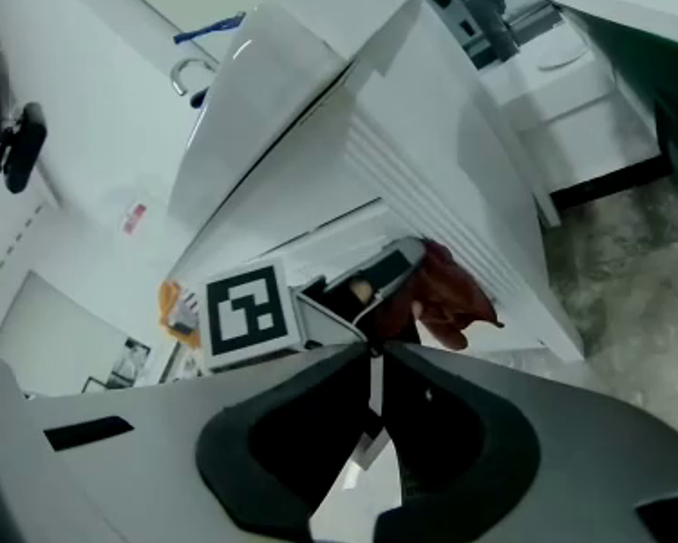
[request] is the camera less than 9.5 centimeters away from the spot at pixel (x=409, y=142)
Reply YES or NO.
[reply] NO
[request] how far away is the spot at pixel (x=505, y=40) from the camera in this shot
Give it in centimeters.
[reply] 48.8
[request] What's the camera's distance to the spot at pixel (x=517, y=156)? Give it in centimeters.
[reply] 53.1
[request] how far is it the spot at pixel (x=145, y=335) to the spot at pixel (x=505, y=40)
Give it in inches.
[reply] 181.4
